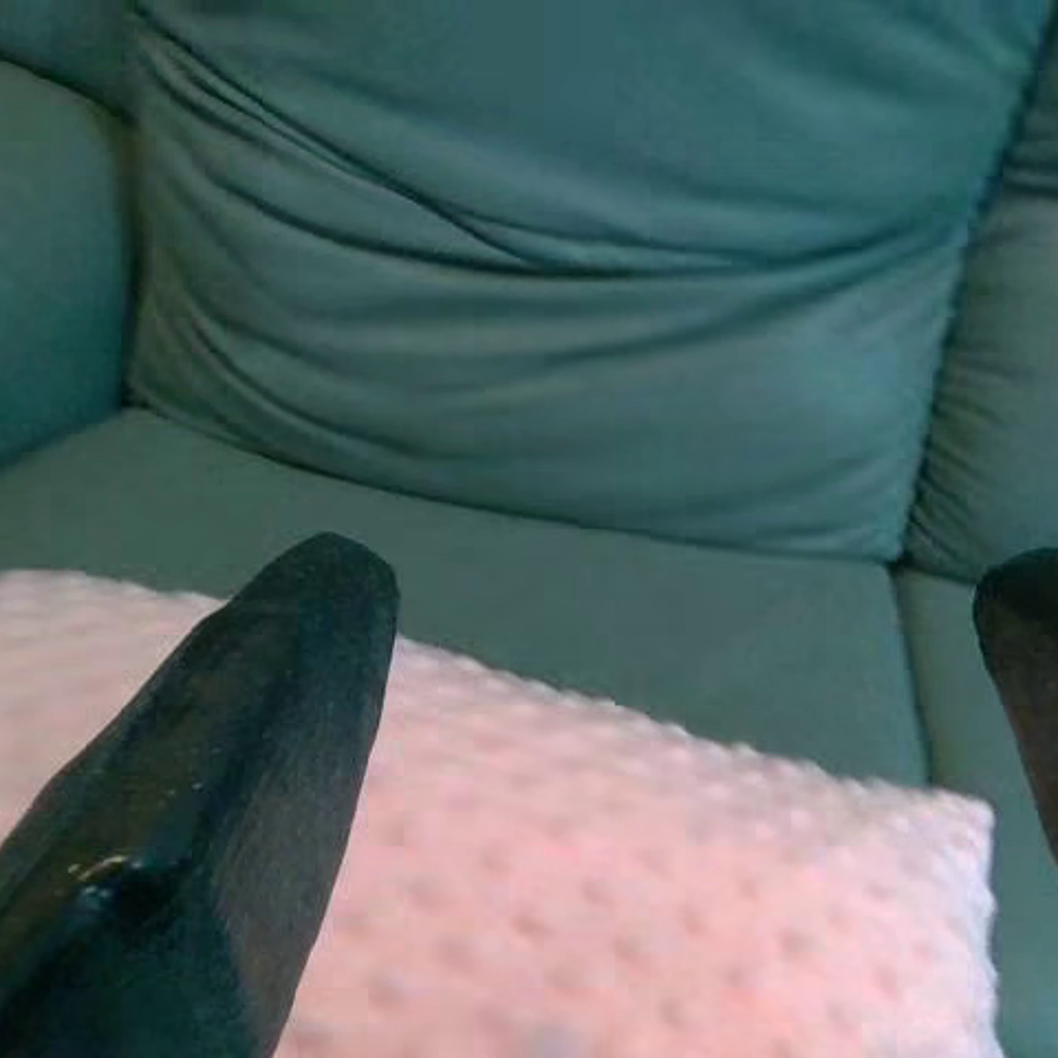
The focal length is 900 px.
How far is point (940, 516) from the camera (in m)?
0.564
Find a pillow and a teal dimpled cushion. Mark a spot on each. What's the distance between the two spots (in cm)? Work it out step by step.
Pillow: at (574, 880), depth: about 25.4 cm
Teal dimpled cushion: at (594, 263), depth: about 49.7 cm
Difference in the image plane: about 24.4 cm
Depth difference = 49.7 - 25.4 = 24.3 cm
Straight-line distance = sqrt(difference in the image plane^2 + depth difference^2) = sqrt(24.4^2 + 24.3^2) = 34.4 cm
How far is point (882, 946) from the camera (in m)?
0.262
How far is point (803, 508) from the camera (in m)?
0.549
